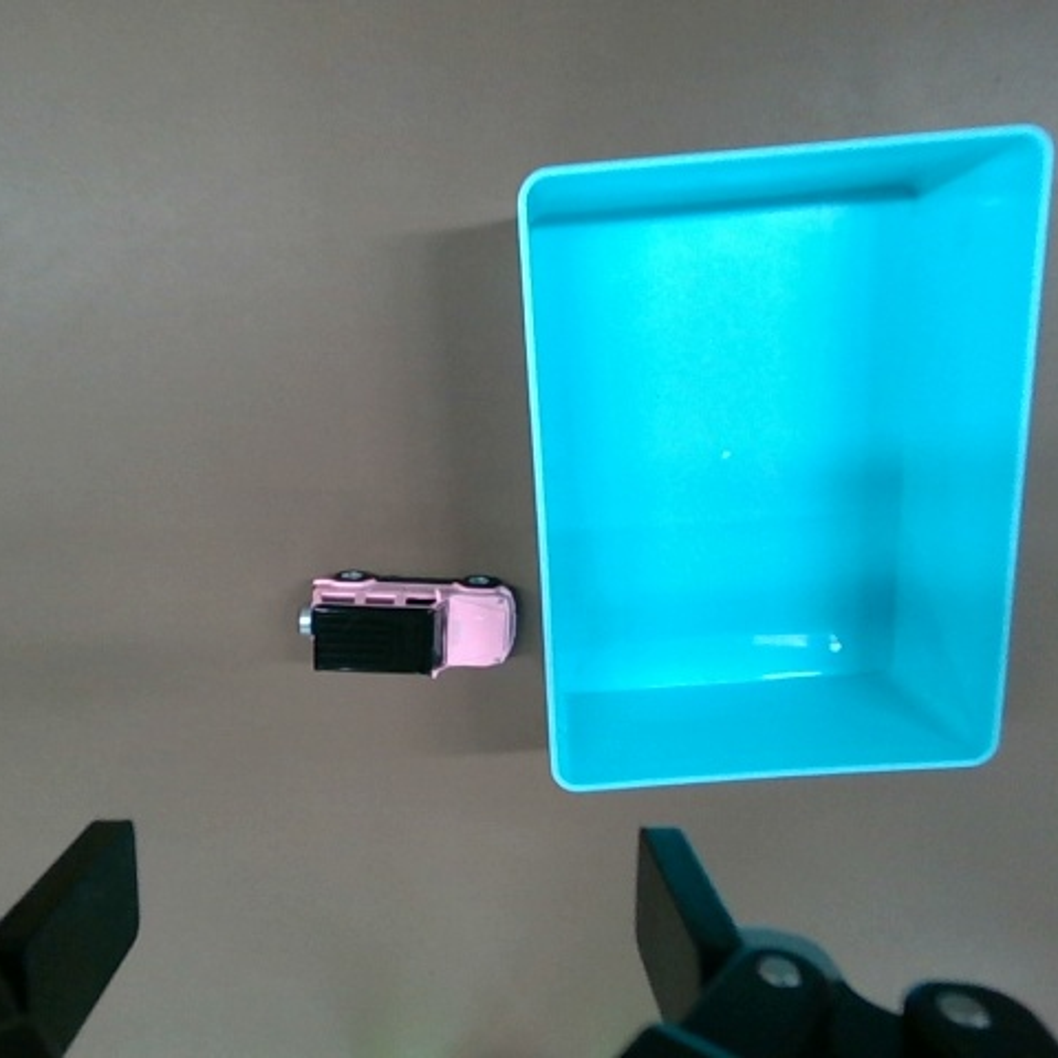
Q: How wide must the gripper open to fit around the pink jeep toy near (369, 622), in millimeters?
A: 57 millimeters
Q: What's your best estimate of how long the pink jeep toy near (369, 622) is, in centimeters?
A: 13.0 centimeters
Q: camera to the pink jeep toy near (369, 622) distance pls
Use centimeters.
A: 50.0 centimeters
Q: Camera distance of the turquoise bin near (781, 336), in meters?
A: 0.497 meters
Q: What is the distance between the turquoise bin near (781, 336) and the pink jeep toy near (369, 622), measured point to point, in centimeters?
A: 29.3 centimeters
